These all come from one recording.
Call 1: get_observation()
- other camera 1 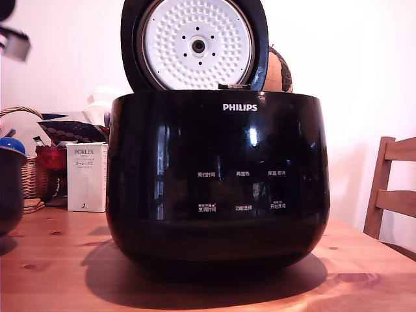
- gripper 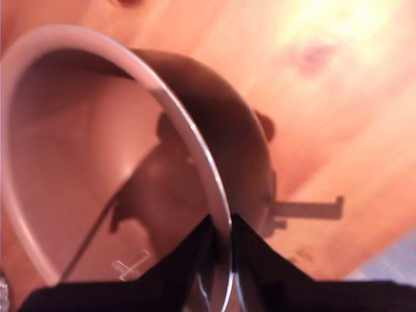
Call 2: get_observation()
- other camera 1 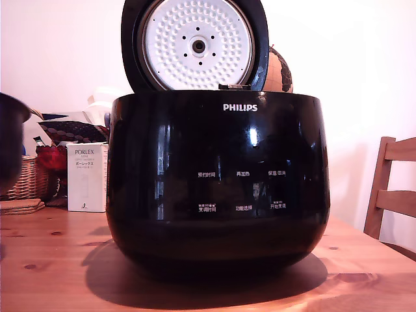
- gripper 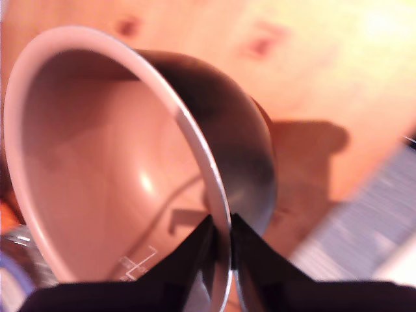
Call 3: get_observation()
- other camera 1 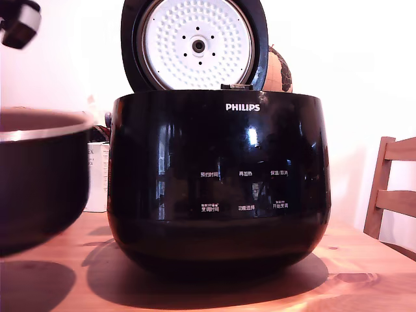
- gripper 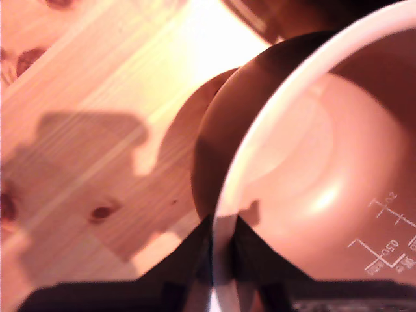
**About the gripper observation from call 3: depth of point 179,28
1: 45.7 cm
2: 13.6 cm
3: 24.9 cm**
3: 24.9 cm

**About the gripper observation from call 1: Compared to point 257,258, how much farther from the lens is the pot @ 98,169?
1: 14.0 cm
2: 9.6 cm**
1: 14.0 cm

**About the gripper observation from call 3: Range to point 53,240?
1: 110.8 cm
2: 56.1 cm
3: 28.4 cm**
3: 28.4 cm

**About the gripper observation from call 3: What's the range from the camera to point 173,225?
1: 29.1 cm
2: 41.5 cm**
1: 29.1 cm

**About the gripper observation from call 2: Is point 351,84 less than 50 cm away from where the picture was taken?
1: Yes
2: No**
1: Yes

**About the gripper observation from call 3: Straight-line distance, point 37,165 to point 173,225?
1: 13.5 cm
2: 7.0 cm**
1: 13.5 cm

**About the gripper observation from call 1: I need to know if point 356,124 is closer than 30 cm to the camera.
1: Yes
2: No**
1: Yes

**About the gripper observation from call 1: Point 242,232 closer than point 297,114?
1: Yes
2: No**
1: Yes

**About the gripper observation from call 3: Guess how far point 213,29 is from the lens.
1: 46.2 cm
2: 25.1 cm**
2: 25.1 cm

